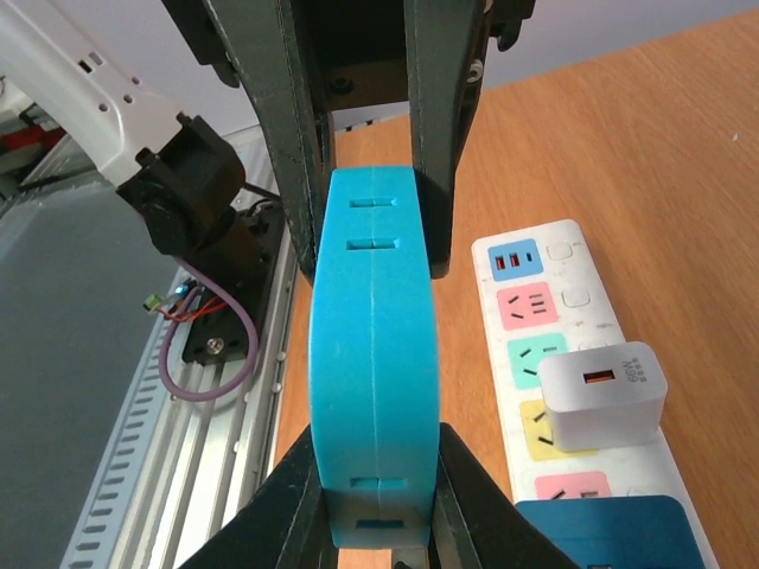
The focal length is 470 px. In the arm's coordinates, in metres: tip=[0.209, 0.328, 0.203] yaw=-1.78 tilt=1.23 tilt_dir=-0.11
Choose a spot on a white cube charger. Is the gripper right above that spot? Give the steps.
White cube charger: pixel (599, 397)
Going straight down, the gripper lands at: (379, 446)
Offset right in the image ≈ 0.068 m
Offset up in the image ≈ 0.061 m
Image right, in the arm's axes = (cos(yaw), sin(yaw)) = (cos(-1.78), sin(-1.78)) = (-0.208, -0.978)
Image up, in the arm's axes = (-sin(yaw), cos(yaw)) = (0.978, -0.208)
Move = offset right × image right + offset up × image up = 0.068 × (-0.208, -0.978) + 0.061 × (0.978, -0.208) = (0.046, -0.079) m
New position = tip + move = (0.209, 0.328) + (0.046, -0.079) = (0.255, 0.249) m
Length of the move = √(0.046² + (-0.079)²) = 0.091 m
Lined up (within 0.02 m)? 0.091 ≥ 0.02, so no
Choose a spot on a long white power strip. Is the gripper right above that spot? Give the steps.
Long white power strip: pixel (575, 296)
Going straight down, the gripper lands at: (379, 446)
Offset right in the image ≈ 0.085 m
Offset up in the image ≈ 0.156 m
Image right, in the arm's axes = (cos(yaw), sin(yaw)) = (cos(-1.78), sin(-1.78)) = (-0.208, -0.978)
Image up, in the arm's axes = (-sin(yaw), cos(yaw)) = (0.978, -0.208)
Move = offset right × image right + offset up × image up = 0.085 × (-0.208, -0.978) + 0.156 × (0.978, -0.208) = (0.135, -0.116) m
New position = tip + move = (0.209, 0.328) + (0.135, -0.116) = (0.344, 0.212) m
Length of the move = √(0.135² + (-0.116)²) = 0.178 m
Lined up (within 0.02 m)? 0.178 ≥ 0.02, so no
